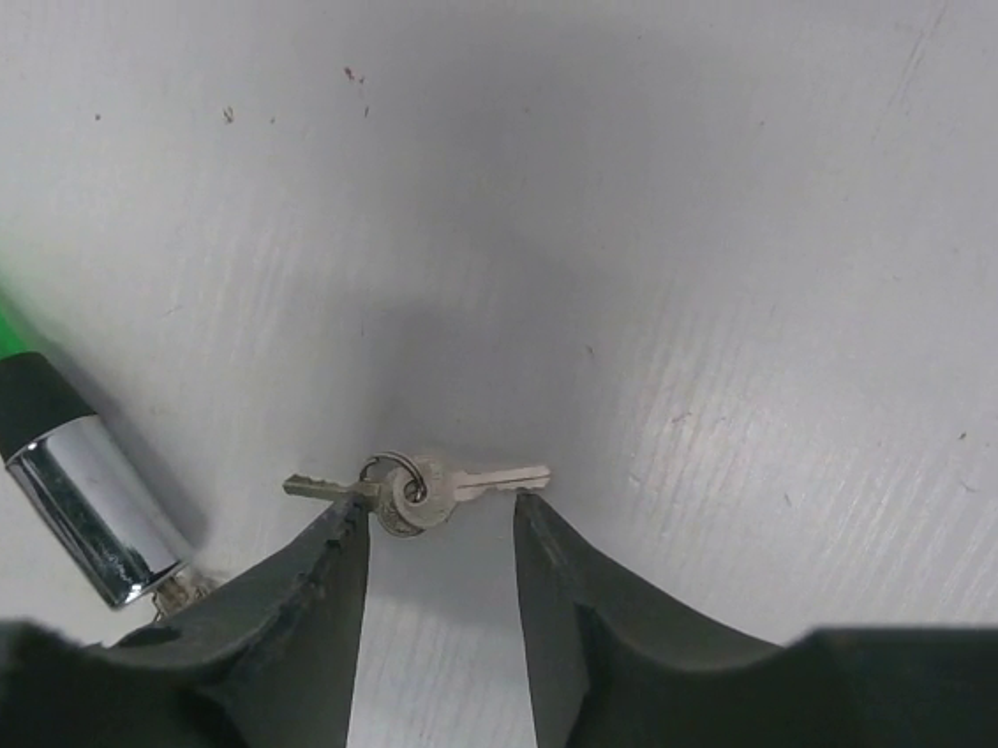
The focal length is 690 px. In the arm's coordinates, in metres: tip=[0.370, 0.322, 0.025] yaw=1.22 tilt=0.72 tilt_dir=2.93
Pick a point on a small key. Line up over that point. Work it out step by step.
Small key: at (452, 486)
Going straight down, the gripper lands at: (442, 508)
Error right in the picture: about 0.001 m
Error up in the picture: about 0.005 m
Picture right, in the arm's axes = (cos(yaw), sin(yaw)) = (cos(1.22), sin(1.22)) = (0.344, 0.939)
Picture up, in the arm's axes = (-sin(yaw), cos(yaw)) = (-0.939, 0.344)
Move = error right * picture right + error up * picture up = 0.001 * (0.344, 0.939) + 0.005 * (-0.939, 0.344) = (-0.004, 0.003) m
New position = tip + move = (0.370, 0.322) + (-0.004, 0.003) = (0.366, 0.325) m
Length of the move = sqrt((-0.004)^2 + 0.003^2) = 0.005 m
Lined up to begin with (within 0.02 m)? 0.005 < 0.02, so yes
